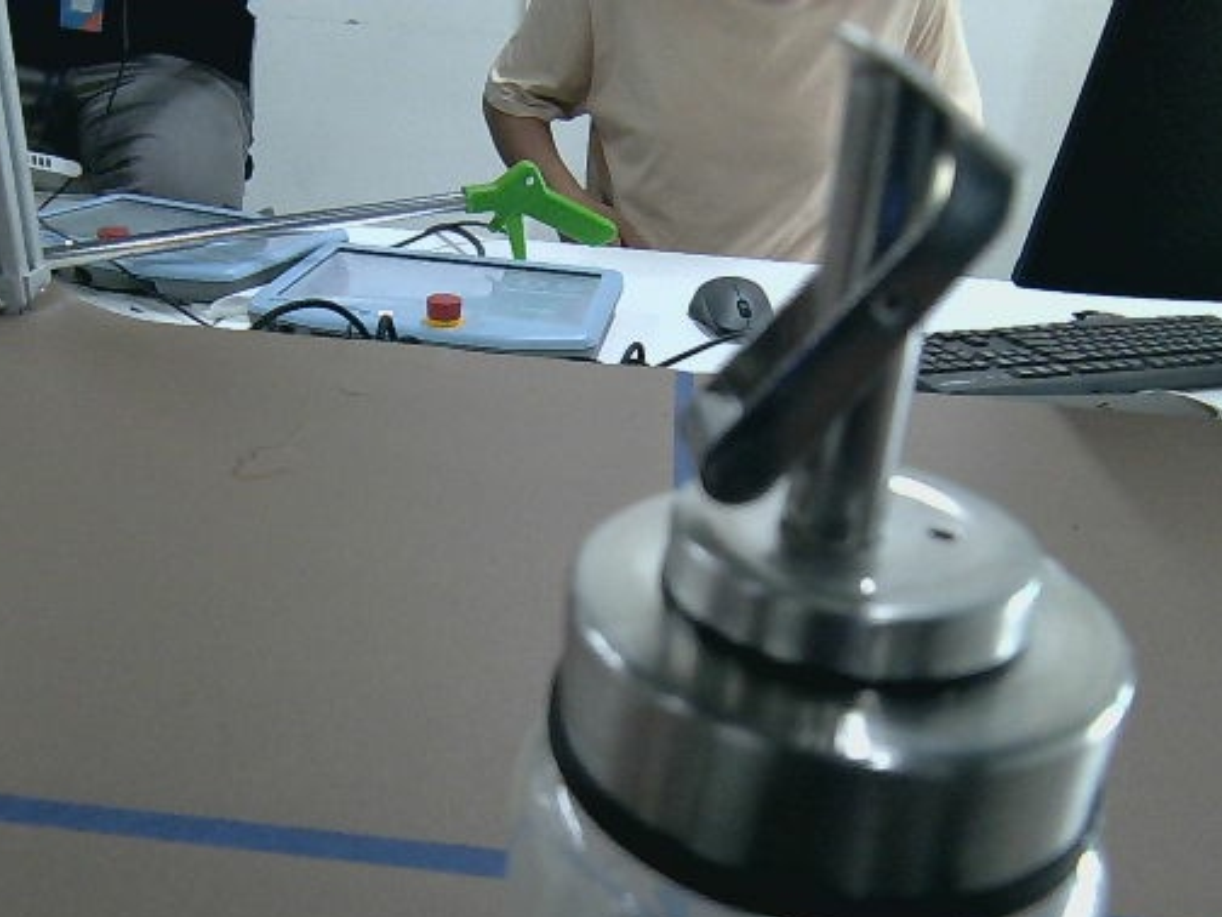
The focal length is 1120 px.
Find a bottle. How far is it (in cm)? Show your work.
Location: (811, 891)
Opposite edges: (571, 589), (1129, 659)
Span in pixels = √((1129 − 571)² + (659 − 589)²) = 562 px
Actual span ≈ 4.9 cm
Depth = focal length × actual span / span in pixels = 1120 × 4.9 / 562 = 9.8 cm
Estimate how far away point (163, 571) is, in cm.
41.5
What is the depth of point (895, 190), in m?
0.09
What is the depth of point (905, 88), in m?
0.08
